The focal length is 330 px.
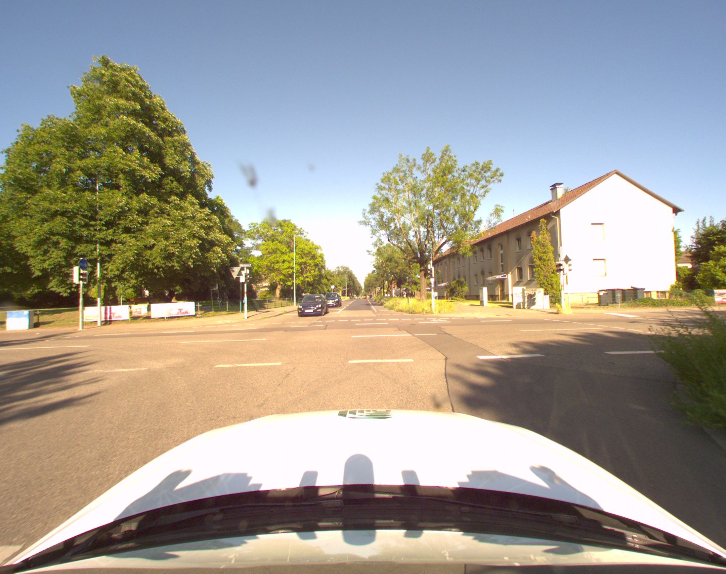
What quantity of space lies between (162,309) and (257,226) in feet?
81.1

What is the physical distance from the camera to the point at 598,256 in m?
25.3

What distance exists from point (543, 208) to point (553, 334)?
79.3 feet

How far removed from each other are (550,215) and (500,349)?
2305 cm

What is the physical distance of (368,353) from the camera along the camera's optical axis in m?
8.00

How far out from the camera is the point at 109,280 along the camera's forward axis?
768 inches

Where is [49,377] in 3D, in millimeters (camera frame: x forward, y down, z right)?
(6446, 1777, -6239)

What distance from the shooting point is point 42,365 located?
7.61m

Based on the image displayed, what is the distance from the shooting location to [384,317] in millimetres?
18571

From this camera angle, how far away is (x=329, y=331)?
12.5 metres

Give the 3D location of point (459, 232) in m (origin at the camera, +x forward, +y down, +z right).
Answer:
(23.33, -3.83, 6.88)

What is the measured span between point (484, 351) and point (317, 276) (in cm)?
3742

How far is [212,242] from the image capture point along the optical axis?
21.1m

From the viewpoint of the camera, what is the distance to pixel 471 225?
86.2ft

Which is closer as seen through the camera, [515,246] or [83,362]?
[83,362]

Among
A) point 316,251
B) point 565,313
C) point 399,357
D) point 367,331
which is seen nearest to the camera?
point 399,357

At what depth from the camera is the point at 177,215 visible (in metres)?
18.4

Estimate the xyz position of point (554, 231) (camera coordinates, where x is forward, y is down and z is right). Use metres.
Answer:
(26.16, -4.41, 15.28)

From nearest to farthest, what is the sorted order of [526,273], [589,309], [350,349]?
[350,349]
[589,309]
[526,273]

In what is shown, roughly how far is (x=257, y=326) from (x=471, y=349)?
11131mm

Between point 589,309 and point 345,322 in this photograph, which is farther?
point 589,309

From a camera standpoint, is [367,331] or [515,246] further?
[515,246]

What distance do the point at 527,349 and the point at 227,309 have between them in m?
22.0
